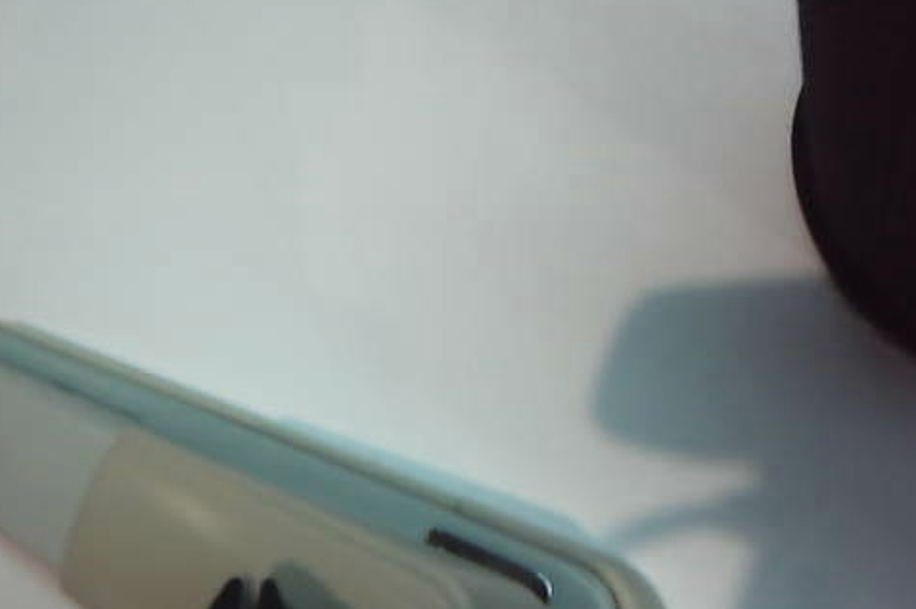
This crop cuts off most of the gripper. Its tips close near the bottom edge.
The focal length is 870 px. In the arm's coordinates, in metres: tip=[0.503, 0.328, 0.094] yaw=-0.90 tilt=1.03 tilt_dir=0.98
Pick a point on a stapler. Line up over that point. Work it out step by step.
Stapler: at (288, 535)
Spot straight below the gripper: (288, 605)
Gap right in the image ~ -0.001 m
Gap up in the image ~ 0.007 m
Image right, in the arm's axes = (cos(yaw), sin(yaw)) = (cos(-0.90), sin(-0.90)) = (0.622, -0.783)
Image up, in the arm's axes = (-sin(yaw), cos(yaw)) = (0.783, 0.622)
Move = gap right * image right + gap up * image up = -0.001 * (0.622, -0.783) + 0.007 * (0.783, 0.622) = (0.005, 0.005) m
New position = tip + move = (0.503, 0.328) + (0.005, 0.005) = (0.508, 0.333) m
Distance to move = sqrt(0.005**2 + 0.005**2) = 0.007 m
Lined up before the move (within 0.02 m)? 0.007 < 0.02, so yes
